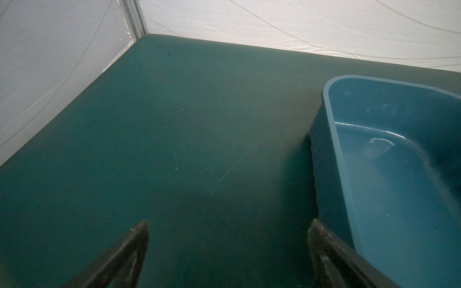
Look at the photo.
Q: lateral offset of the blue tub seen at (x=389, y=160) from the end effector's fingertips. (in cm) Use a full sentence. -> I need to move sideways to line up with the blue tub seen at (x=389, y=160), and the move is 19.7 centimetres right.
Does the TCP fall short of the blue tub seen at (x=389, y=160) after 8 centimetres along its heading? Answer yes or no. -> yes
